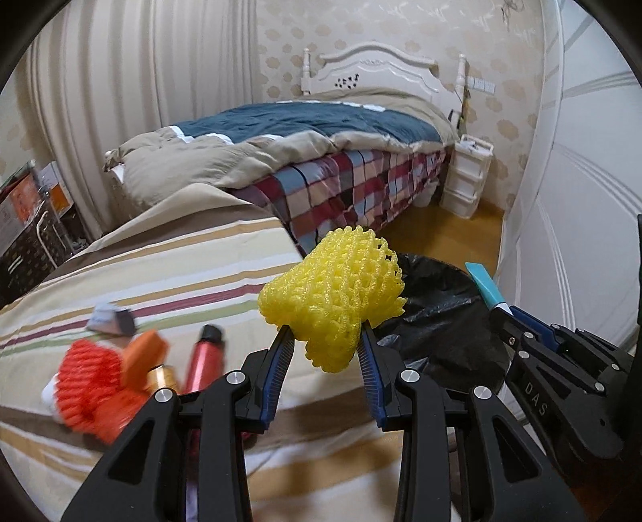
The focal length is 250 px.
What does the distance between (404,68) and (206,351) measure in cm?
220.9

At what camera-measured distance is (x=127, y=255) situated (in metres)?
0.264

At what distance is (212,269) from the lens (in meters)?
0.246

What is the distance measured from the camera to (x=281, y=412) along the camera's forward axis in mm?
144

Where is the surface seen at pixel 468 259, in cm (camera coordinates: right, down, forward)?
(84.3, -5.7, 124.1)

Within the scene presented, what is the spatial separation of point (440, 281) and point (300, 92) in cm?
255.2

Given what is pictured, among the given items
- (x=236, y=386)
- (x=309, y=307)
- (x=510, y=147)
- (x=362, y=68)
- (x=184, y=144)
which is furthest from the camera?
(x=362, y=68)

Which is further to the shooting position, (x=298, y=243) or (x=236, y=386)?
(x=298, y=243)

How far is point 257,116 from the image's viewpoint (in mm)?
1059

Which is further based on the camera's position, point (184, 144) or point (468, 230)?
point (468, 230)

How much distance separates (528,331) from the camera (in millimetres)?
110

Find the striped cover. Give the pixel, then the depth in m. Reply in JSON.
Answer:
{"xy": [161, 273], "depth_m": 0.241}

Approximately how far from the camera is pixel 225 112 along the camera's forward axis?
1480 millimetres

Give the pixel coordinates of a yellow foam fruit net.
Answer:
[333, 297]

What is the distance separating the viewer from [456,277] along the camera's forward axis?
35.3 cm

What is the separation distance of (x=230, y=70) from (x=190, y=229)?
7.202 feet

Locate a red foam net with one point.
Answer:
(88, 390)

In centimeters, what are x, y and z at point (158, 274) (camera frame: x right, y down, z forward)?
(-18.9, 0.6, 24.0)

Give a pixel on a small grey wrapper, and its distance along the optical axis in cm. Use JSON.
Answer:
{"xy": [112, 319], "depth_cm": 15.7}

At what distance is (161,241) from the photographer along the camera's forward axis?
28.4 centimetres

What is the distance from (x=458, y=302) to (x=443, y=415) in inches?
13.60
